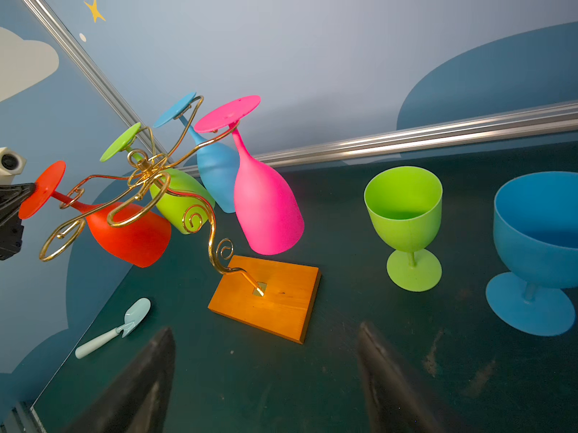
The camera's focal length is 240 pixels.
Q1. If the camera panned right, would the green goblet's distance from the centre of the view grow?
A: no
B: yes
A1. A

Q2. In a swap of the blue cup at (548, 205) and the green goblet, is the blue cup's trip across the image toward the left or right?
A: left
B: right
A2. A

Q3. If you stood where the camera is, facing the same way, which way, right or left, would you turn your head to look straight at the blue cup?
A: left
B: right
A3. B

